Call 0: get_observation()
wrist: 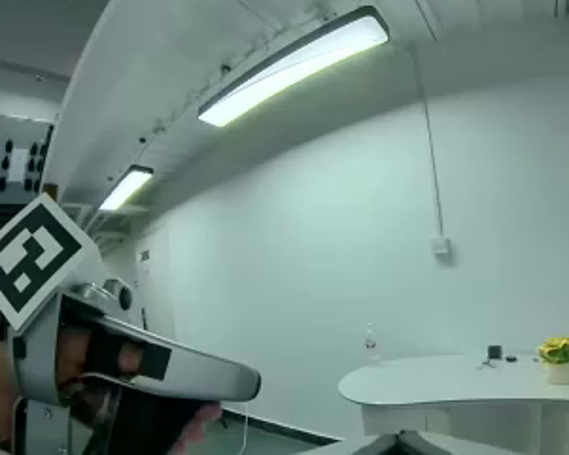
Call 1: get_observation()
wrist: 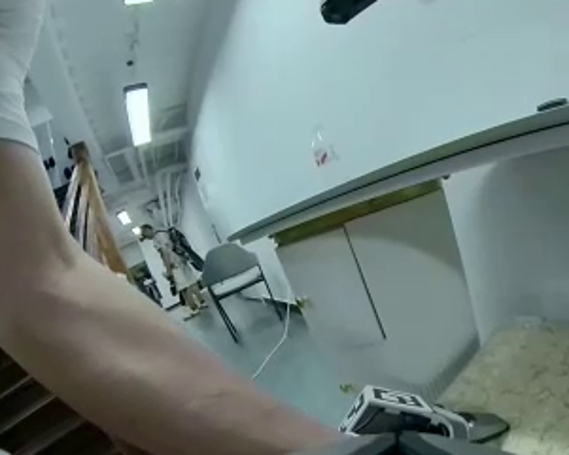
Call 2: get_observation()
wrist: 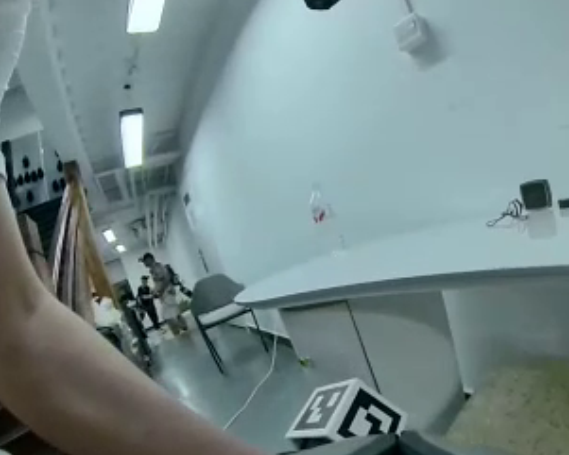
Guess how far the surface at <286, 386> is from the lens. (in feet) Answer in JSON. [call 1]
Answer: {"estimate_ft": 4.6}
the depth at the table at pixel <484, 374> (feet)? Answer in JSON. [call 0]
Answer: {"estimate_ft": 2.6}
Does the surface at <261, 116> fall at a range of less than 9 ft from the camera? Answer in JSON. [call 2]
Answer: {"estimate": true}
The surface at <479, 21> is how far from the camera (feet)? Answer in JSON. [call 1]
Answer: {"estimate_ft": 1.8}
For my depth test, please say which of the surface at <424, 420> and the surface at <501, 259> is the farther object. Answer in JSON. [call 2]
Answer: {"estimate": "surface at <424, 420>"}
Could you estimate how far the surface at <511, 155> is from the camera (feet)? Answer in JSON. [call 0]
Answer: {"estimate_ft": 3.4}
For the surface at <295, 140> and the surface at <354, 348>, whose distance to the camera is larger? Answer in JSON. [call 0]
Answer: {"estimate": "surface at <295, 140>"}
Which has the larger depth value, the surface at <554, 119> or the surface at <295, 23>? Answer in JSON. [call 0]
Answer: {"estimate": "surface at <295, 23>"}
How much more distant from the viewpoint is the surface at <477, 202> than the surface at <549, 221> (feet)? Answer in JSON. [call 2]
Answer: {"estimate_ft": 1.1}
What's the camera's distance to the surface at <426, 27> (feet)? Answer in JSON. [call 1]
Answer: {"estimate_ft": 2.2}
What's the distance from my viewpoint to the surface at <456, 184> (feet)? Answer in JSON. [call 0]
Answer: {"estimate_ft": 4.0}
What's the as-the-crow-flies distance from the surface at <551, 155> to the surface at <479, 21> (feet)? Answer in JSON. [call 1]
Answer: {"estimate_ft": 1.3}
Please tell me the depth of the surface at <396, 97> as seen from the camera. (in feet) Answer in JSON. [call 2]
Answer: {"estimate_ft": 2.7}
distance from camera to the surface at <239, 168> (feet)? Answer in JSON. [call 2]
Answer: {"estimate_ft": 7.2}
